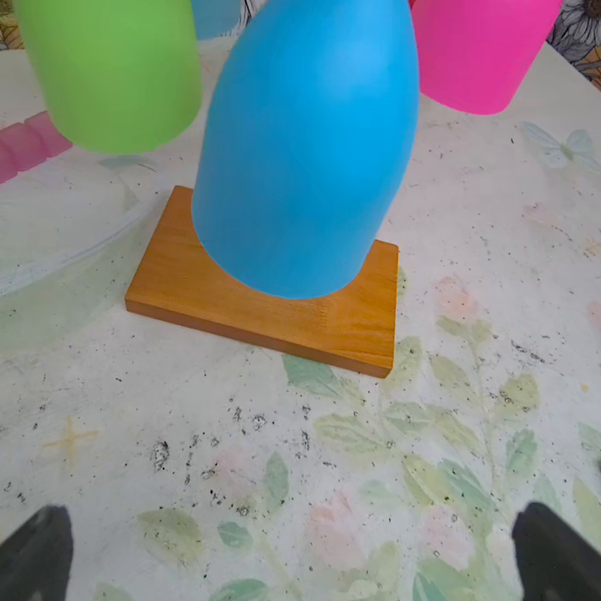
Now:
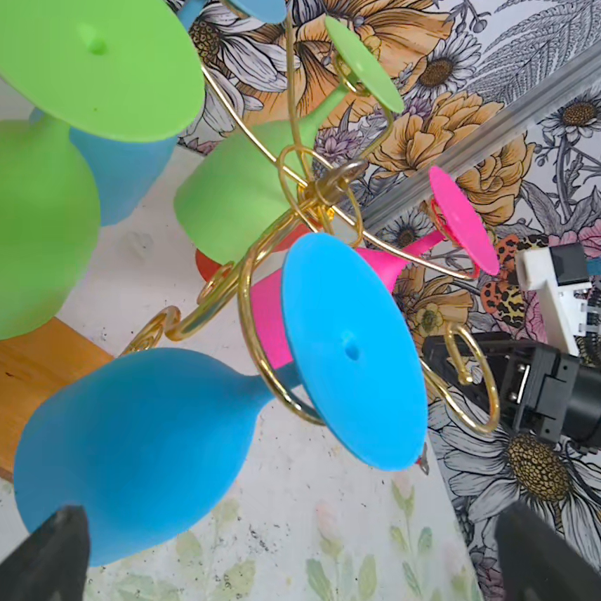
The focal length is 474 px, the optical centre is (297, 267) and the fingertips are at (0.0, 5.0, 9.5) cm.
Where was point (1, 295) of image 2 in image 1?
[130, 69]
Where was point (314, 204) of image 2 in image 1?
out of view
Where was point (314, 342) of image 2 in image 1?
out of view
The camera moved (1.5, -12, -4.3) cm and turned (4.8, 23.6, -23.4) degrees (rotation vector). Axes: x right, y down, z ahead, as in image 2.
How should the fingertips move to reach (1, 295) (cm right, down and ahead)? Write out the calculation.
In image 1: (130, 69)
Lens distortion: small
With the camera's turn undone = (130, 69) rotated by (-4.8, -23.6, 23.4) degrees = (-7, -27)
Disparity in y = -27 - 295 = -322 px
Pixels from centre = -27 - 267 = -294 px
Depth = (focal length × move down - pixels from centre × move ahead) / disparity = (474 × (-12) - (-294) × (-4.3)) / (-322) = (-5688 - 1264.2) / (-322) = -6952.2 / (-322) = 21.6 cm
Right of the camera = (x - centre x) × depth / focal length = (1 - 297) × 21.6 / 474 = -13.5 cm
Down from the camera = (y - centre y) × depth / focal length = (295 - 267) × 21.6 / 474 = 1.3 cm
Offset = (right, down, depth) - fingertips = (-13.5, 1.3, 21.6) - (0.0, 5.0, 9.5) = (-13.5, -3.7, 12.1) cm
Would closing now pinch that exact spot? no
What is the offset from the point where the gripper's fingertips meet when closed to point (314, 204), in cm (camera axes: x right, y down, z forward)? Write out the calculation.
In image 1: out of view, so can't triangulate
Depth by eye ≈ 23.0 cm
Right of the camera ≈ 0.8 cm
Down from the camera ≈ -2.9 cm
Offset = (right, down, depth) - fingertips = (0.8, -2.9, 23.0) - (0.0, 5.0, 9.5) = (0.8, -7.9, 13.5) cm
Would closing now pinch that exact spot? no
